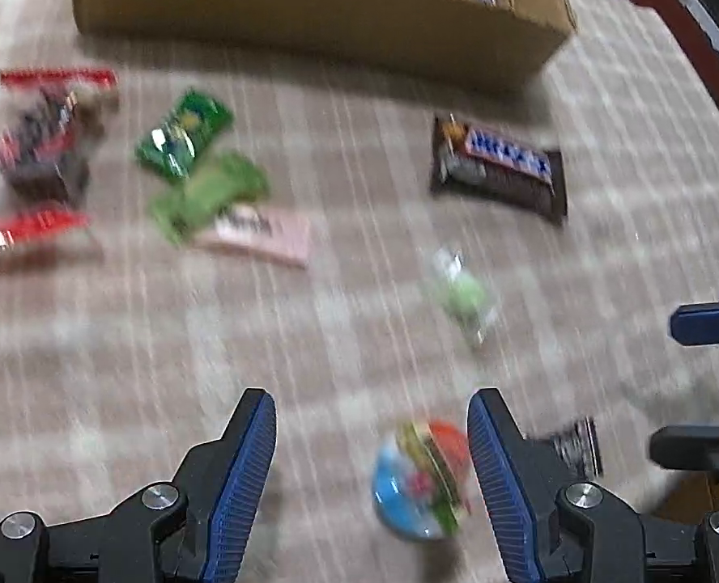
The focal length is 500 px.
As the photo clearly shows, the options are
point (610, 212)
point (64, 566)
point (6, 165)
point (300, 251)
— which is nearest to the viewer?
point (64, 566)

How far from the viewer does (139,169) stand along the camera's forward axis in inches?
7.15

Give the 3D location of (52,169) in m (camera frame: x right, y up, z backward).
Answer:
(-0.105, 0.040, -0.143)

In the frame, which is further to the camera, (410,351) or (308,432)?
(410,351)

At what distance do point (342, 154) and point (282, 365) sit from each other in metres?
0.098

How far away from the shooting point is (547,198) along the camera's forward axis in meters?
0.231

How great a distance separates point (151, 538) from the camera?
68mm

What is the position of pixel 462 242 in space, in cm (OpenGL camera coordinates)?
(4.6, 2.2, -21.9)

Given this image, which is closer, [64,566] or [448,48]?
[64,566]

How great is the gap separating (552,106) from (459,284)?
0.156 m

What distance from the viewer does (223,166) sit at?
7.46 inches

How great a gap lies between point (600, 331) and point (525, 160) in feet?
0.306

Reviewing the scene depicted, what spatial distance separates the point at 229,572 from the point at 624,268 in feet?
0.830

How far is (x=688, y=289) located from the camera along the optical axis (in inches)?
10.53

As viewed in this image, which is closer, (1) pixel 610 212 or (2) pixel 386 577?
(2) pixel 386 577

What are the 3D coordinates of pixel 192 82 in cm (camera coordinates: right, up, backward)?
(-7.6, 9.4, -20.3)

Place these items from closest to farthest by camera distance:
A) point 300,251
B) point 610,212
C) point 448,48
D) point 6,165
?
1. point 6,165
2. point 300,251
3. point 448,48
4. point 610,212

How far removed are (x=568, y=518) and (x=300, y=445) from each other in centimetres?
10.9

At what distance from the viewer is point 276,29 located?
208 mm

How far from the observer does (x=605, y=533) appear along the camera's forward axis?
6.7 cm

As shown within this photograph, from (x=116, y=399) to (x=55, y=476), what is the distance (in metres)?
0.036

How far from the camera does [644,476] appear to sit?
0.208 metres

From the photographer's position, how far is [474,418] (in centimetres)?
11.4
